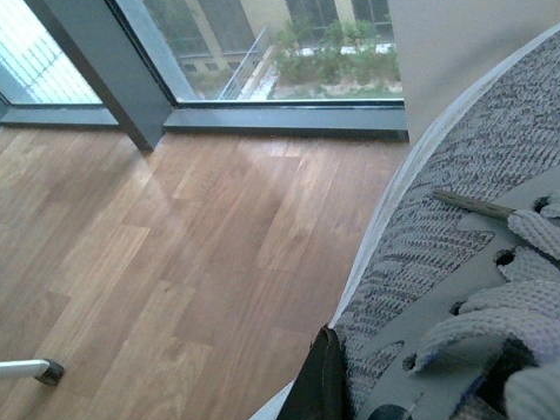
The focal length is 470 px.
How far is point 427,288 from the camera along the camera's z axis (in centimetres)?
8.5

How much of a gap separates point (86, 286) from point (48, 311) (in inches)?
4.08

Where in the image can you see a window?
[277, 25]

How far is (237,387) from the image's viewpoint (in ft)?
2.724

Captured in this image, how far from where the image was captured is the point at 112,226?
1.271m

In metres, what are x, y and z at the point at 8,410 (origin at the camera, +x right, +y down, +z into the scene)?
(-0.566, 0.417, 0.968)

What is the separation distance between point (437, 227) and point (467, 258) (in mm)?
12

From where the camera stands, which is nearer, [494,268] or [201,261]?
[494,268]

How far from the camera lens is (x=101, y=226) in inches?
50.65

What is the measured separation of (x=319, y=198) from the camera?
3.548ft

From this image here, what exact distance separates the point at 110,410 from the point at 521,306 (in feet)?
3.194

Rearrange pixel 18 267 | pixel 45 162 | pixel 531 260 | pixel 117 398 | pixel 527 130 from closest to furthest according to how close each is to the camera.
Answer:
pixel 531 260 < pixel 527 130 < pixel 117 398 < pixel 18 267 < pixel 45 162

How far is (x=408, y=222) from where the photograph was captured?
0.104 meters

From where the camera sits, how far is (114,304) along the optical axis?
1.077 metres

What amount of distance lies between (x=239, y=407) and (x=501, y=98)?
0.794 meters

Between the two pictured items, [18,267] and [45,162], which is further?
[45,162]

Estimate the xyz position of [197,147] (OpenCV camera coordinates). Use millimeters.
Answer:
(-240, -179, 1392)

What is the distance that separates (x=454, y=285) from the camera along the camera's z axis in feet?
0.267
